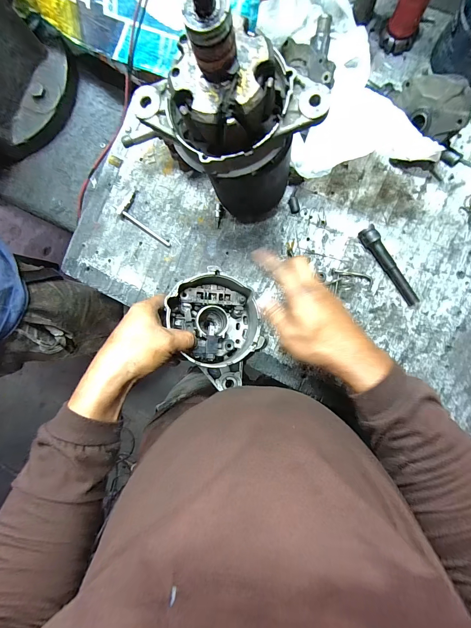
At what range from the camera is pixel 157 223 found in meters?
0.46

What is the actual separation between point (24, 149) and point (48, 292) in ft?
0.81

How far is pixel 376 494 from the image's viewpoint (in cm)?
23.4

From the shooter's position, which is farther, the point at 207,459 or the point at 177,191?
the point at 177,191

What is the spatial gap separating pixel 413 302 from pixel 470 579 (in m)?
0.30

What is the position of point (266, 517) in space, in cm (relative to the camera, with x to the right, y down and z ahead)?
(2.1, 13.9, 19.6)

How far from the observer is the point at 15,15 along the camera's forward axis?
1.360 ft

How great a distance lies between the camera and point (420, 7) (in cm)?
36.8

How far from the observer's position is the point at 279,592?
16.3 cm

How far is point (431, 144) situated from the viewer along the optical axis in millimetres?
322

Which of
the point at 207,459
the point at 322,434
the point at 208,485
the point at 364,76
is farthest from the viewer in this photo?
the point at 364,76

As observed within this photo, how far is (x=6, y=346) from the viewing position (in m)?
0.48

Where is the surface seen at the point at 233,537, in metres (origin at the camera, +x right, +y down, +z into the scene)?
(-0.002, 0.143, 0.183)

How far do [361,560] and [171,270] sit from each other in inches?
15.67

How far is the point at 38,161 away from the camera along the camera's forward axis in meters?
0.50

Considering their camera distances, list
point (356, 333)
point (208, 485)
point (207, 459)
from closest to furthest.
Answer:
point (208, 485) < point (207, 459) < point (356, 333)

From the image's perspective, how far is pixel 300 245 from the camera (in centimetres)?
43.1

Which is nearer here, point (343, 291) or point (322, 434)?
point (322, 434)

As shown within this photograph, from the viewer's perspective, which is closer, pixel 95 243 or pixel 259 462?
pixel 259 462

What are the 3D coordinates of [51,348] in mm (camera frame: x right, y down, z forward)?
(-357, 66, 554)

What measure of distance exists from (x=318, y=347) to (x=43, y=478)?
11.42 inches

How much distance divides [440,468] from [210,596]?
21.6cm

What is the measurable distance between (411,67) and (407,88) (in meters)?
0.10
